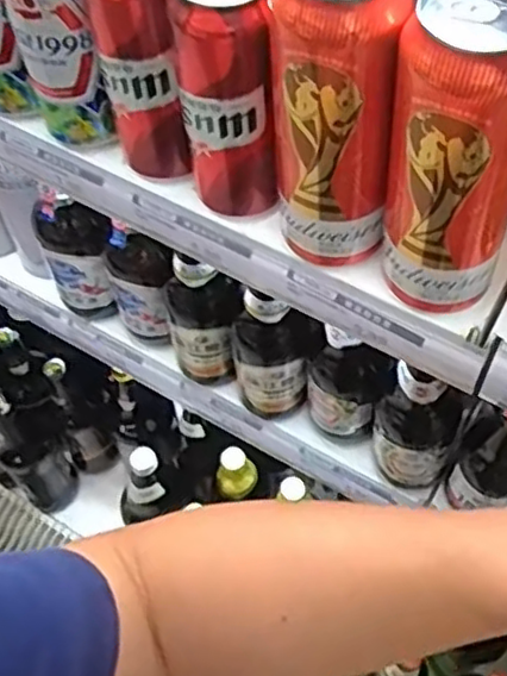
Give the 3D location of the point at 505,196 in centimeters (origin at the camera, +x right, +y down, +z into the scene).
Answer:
(13.5, -7.5, 37.8)

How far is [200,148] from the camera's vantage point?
466 mm

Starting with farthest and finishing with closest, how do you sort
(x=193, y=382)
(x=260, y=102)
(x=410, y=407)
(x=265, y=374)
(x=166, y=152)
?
(x=193, y=382)
(x=265, y=374)
(x=410, y=407)
(x=166, y=152)
(x=260, y=102)

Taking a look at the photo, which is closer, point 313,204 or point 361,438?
point 313,204

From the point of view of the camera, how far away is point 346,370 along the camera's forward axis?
0.659m

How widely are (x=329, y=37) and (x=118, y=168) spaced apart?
10.10 inches

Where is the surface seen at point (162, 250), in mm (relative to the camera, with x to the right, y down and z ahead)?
(-88, -88, 742)

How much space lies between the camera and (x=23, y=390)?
1.112m

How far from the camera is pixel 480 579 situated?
11.77 inches

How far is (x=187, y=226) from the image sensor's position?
0.531 meters

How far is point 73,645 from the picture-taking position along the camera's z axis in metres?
0.326

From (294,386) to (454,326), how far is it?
29.6cm

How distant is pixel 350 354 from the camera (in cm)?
64.7

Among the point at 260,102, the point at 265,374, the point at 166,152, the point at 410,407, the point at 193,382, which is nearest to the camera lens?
the point at 260,102

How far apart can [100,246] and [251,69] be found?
403 millimetres

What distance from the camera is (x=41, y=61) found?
0.504 m

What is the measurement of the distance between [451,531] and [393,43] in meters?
0.223

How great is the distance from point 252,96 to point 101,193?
0.191 m

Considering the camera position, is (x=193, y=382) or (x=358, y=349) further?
(x=193, y=382)

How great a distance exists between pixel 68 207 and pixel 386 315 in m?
0.396

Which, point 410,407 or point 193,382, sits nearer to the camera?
point 410,407

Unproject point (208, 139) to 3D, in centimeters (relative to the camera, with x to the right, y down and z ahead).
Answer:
(-2.8, -12.4, 45.6)

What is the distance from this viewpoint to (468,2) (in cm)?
31.0
